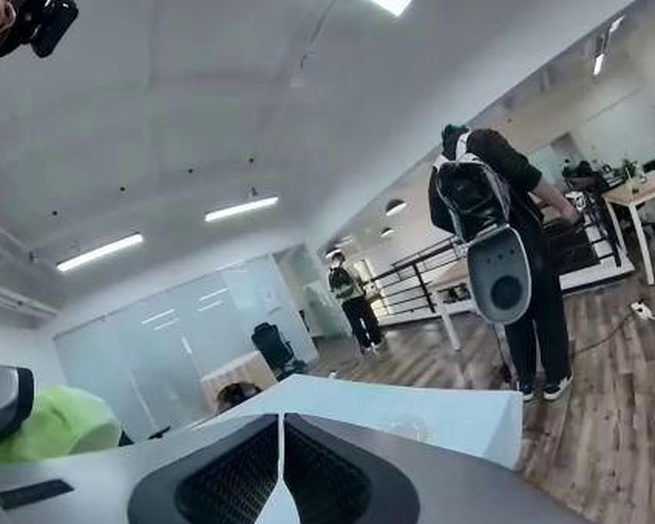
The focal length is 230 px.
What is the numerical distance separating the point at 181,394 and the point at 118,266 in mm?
2368

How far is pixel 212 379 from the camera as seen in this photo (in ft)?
8.220

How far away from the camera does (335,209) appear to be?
4.339 meters

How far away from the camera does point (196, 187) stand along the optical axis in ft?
10.598

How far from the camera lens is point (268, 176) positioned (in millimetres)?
4131

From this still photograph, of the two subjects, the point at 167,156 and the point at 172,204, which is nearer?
the point at 167,156

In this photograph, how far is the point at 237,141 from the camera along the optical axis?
10.283ft

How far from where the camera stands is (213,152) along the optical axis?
120.33 inches

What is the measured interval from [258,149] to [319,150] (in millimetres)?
1133

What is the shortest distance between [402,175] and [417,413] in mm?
3244

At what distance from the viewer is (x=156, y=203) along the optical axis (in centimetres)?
296.7

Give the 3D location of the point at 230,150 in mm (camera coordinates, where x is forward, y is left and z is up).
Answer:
(3227, 1385, 1716)

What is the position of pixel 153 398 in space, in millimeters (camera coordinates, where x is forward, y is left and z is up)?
(2560, 2600, -2023)

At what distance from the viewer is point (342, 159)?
3854 mm

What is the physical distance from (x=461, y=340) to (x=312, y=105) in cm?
361.4

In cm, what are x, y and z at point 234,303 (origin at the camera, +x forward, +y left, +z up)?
(378.0, 161.0, -70.4)

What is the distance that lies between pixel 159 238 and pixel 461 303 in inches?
194.03

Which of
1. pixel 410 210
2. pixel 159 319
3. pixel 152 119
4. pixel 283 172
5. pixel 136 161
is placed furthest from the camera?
pixel 410 210

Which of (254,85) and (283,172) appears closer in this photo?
(254,85)

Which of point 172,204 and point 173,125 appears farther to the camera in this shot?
point 172,204

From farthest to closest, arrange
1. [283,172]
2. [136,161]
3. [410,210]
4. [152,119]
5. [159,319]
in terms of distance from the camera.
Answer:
1. [410,210]
2. [283,172]
3. [159,319]
4. [136,161]
5. [152,119]

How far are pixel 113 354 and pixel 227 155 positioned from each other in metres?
3.569

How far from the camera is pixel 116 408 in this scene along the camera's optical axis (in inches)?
85.98
